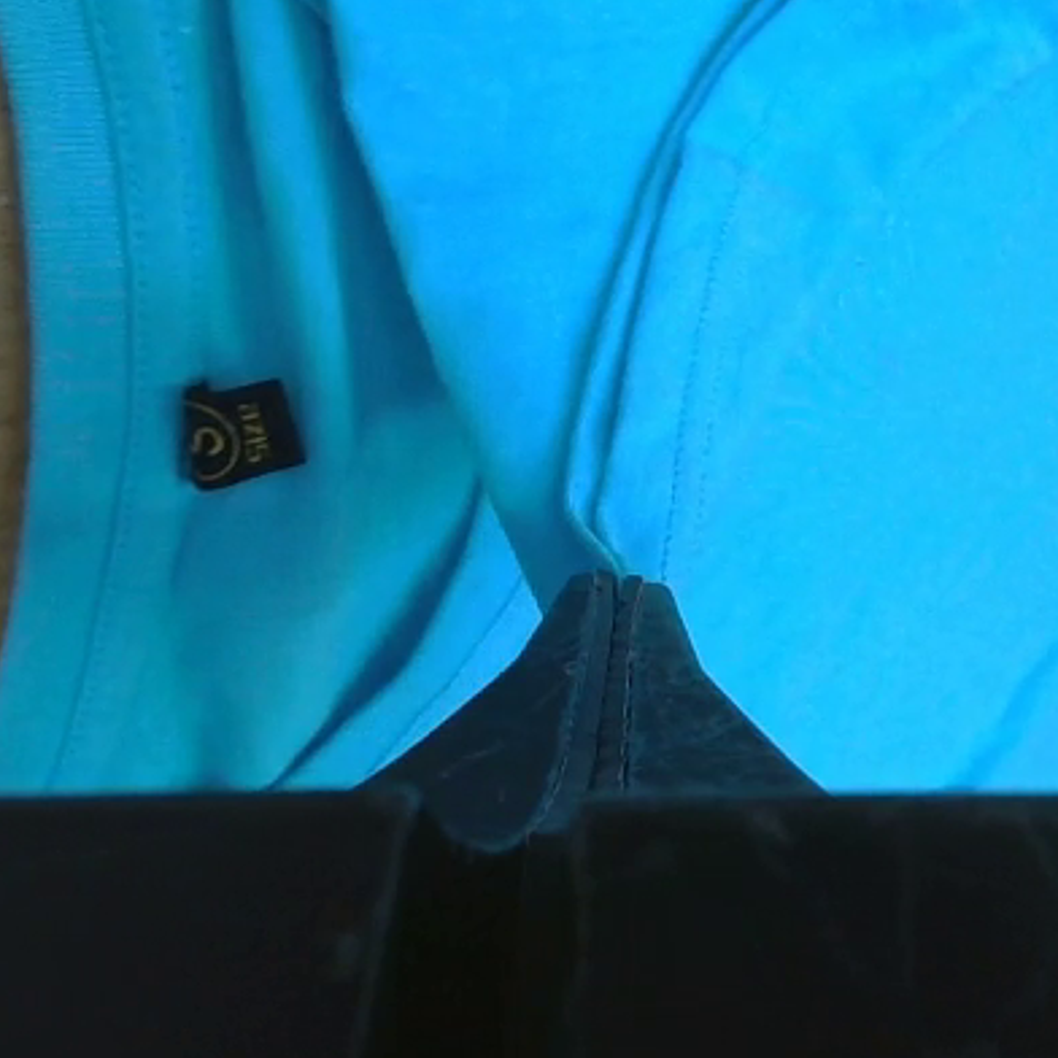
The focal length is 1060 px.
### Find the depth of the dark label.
about 6.1 inches

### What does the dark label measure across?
about 0.6 inches

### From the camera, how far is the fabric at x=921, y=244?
about 9.8 inches

